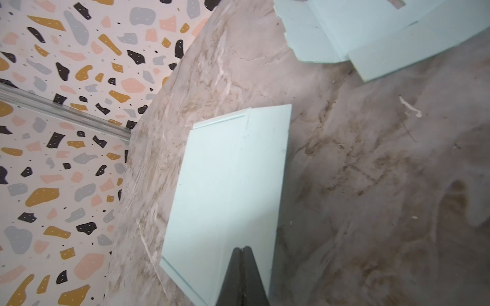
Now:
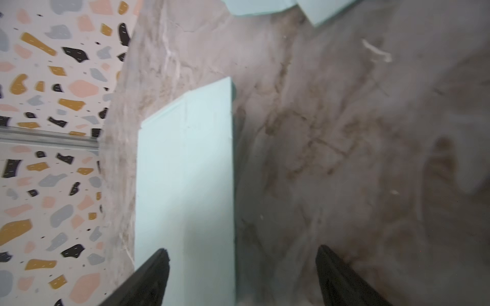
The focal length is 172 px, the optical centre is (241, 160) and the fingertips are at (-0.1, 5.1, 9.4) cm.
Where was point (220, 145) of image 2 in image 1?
[275, 157]
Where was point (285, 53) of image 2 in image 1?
[331, 93]
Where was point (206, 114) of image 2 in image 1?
[264, 128]
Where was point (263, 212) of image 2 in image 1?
[293, 218]
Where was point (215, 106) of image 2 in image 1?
[273, 123]
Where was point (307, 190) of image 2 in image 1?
[338, 205]
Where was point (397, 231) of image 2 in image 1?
[413, 249]
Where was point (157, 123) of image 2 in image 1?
[213, 127]
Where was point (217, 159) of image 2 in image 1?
[271, 168]
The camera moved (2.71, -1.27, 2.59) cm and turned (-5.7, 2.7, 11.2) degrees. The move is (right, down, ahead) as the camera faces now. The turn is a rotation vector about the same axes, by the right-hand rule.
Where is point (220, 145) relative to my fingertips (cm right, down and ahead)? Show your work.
In image 1: (275, 157)
Lens distortion: small
With the camera's turn undone = (275, 157) rotated by (5.7, -2.7, -11.2) degrees = (264, 134)
Disparity in x = 264 - 220 = 44 px
Pixels from centre = 264 - 241 = 23 px
Depth = (focal length × move right - pixels from centre × move ahead) / disparity = (172 × 2.71 - 23 × 2.59) / 44 = (466.12 - 59.57) / 44 = 406.55 / 44 = 9.2 cm
Right of the camera = (x - centre x) × depth / focal length = (220 - 241) × 9.2 / 172 = -1.1 cm
Down from the camera = (y - centre y) × depth / focal length = (145 - 160) × 9.2 / 172 = -0.8 cm
Offset = (right, down, depth) - fingertips = (-1.1, -0.8, 9.2) - (-0.1, 5.1, 9.4) = (-1.0, -5.9, -0.2) cm
Between the fingers? no
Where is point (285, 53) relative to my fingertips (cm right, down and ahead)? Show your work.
In image 1: (331, 93)
Lens distortion: small
With the camera's turn undone = (331, 93) rotated by (5.7, -2.7, -11.2) degrees = (308, 58)
Disparity in x = 308 - 285 = 23 px
Pixels from centre = 308 - 241 = 67 px
Depth = (focal length × move right - pixels from centre × move ahead) / disparity = (172 × 2.71 - 67 × 2.59) / 23 = (466.12 - 173.53) / 23 = 292.59 / 23 = 12.7 cm
Right of the camera ≈ 3.2 cm
Down from the camera ≈ -7.4 cm
Offset = (right, down, depth) - fingertips = (3.2, -7.4, 12.7) - (-0.1, 5.1, 9.4) = (3.3, -12.5, 3.3) cm
Between the fingers? no
